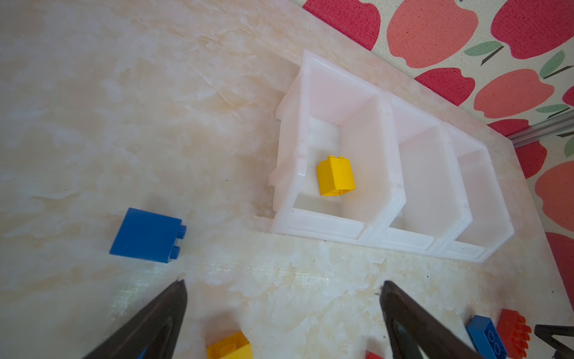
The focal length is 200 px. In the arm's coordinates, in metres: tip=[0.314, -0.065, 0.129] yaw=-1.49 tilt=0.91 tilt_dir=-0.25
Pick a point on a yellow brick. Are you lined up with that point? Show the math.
Yellow brick: at (333, 170)
Spot straight below the gripper: (232, 276)
Error right in the image ≈ 0.107 m
Error up in the image ≈ 0.110 m
Image right, in the arm's axes = (cos(yaw), sin(yaw)) = (cos(-1.49), sin(-1.49)) = (0.081, -0.997)
Image up, in the arm's axes = (-sin(yaw), cos(yaw)) = (0.997, 0.081)
Move = error right · image right + error up · image up = 0.107 · (0.081, -0.997) + 0.110 · (0.997, 0.081) = (0.118, -0.098) m
Goal = tip + move = (0.314, -0.065) + (0.118, -0.098) = (0.432, -0.163) m
Distance to move = √(0.118² + (-0.098)²) = 0.153 m
Lined up (within 0.02 m)? 0.153 ≥ 0.02, so no
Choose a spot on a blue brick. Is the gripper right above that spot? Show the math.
Blue brick: at (150, 232)
Spot straight below the gripper: (232, 276)
Error right in the image ≈ -0.072 m
Error up in the image ≈ 0.032 m
Image right, in the arm's axes = (cos(yaw), sin(yaw)) = (cos(-1.49), sin(-1.49)) = (0.081, -0.997)
Image up, in the arm's axes = (-sin(yaw), cos(yaw)) = (0.997, 0.081)
Move = error right · image right + error up · image up = -0.072 · (0.081, -0.997) + 0.032 · (0.997, 0.081) = (0.026, 0.074) m
Goal = tip + move = (0.314, -0.065) + (0.026, 0.074) = (0.340, 0.009) m
Distance to move = √(0.026² + 0.074²) = 0.078 m
Lined up (within 0.02 m)? 0.078 ≥ 0.02, so no
